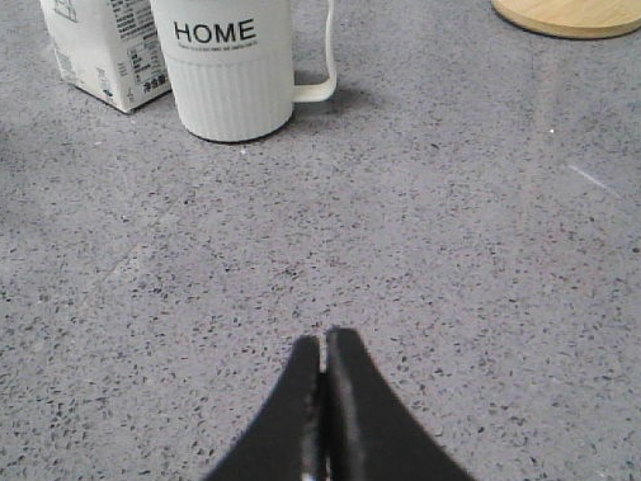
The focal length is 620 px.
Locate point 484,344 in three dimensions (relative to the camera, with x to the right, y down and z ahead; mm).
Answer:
(68, 43, 260)

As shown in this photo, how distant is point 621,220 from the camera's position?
0.313 metres

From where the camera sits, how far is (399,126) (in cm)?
38.8

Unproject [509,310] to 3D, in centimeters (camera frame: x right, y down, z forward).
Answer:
(8.2, 3.0, 27.3)

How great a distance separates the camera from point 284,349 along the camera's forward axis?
0.863 feet

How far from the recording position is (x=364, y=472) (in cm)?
7.3

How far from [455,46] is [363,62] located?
0.073 metres

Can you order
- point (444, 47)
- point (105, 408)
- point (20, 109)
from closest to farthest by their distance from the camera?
point (105, 408) → point (20, 109) → point (444, 47)

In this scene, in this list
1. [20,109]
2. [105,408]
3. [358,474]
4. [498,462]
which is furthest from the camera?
[20,109]

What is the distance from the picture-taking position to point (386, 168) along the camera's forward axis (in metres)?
0.356

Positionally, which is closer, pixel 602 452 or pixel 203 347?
pixel 602 452

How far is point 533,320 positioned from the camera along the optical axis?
26.8 cm

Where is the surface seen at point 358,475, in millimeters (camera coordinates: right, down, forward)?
(4, 27, 72)

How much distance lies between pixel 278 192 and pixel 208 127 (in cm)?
6.8

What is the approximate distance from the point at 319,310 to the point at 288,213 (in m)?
0.070

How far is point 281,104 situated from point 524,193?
0.152m

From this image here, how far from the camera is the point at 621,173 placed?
0.342m

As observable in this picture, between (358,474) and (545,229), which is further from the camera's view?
(545,229)

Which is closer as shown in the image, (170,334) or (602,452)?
(602,452)

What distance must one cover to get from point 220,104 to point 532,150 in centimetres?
18.5

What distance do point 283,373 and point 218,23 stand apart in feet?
0.864

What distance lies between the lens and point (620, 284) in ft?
0.923

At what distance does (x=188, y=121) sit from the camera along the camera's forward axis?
0.382 meters
